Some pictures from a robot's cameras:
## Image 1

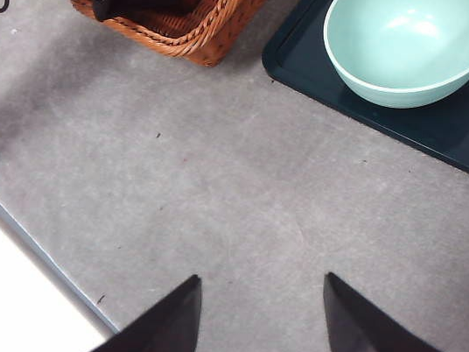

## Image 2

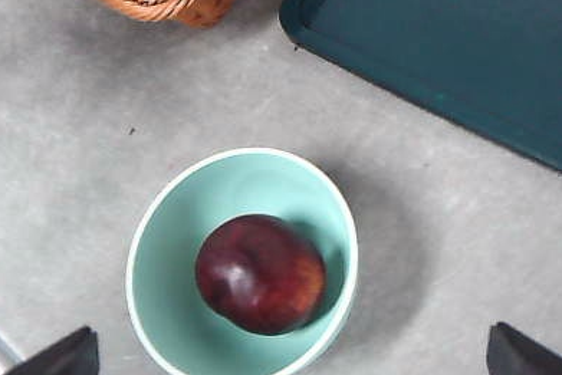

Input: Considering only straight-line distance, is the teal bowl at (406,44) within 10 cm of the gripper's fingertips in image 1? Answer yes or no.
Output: no
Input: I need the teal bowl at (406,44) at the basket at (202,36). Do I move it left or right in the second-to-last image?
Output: left
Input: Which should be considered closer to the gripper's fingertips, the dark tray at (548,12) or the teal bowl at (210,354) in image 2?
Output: the teal bowl
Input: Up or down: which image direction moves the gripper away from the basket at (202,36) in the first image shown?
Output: down
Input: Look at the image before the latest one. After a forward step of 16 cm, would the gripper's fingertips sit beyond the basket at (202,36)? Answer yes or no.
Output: no
